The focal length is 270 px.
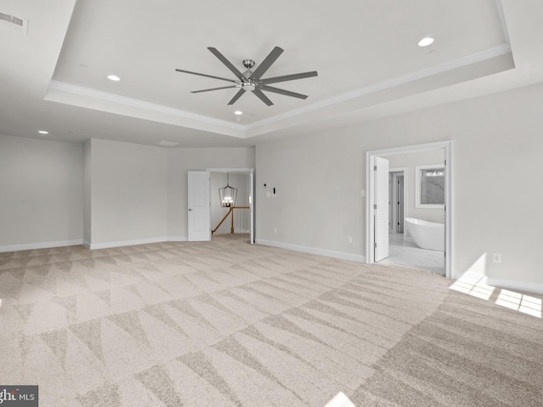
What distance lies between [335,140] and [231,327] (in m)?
4.37

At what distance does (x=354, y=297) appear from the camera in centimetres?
347

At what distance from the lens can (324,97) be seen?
477 centimetres

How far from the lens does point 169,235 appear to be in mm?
8249

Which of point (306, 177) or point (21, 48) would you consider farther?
point (306, 177)

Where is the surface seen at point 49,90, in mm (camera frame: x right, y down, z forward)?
(-3309, -1695, 4157)

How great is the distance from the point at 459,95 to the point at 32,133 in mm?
8648

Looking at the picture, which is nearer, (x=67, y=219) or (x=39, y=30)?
(x=39, y=30)

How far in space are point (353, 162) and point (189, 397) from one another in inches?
189

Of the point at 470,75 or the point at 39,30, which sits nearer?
the point at 39,30

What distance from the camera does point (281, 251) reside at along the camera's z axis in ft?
21.4

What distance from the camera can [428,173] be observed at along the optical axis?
8.07 m

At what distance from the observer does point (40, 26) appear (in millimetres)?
2411

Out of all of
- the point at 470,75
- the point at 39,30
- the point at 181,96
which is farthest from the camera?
the point at 181,96

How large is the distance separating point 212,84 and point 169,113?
1705 mm

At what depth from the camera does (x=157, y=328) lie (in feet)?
8.85

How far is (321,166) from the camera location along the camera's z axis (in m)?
6.04

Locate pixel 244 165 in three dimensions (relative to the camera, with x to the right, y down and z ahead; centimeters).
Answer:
(-79, -115, 821)

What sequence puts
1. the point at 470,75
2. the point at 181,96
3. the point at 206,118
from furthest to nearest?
the point at 206,118
the point at 181,96
the point at 470,75

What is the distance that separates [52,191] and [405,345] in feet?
28.4

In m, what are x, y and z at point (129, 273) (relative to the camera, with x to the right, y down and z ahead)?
(-2.41, 1.18, 4.71)

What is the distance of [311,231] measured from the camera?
20.5ft

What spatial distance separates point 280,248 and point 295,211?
1060mm
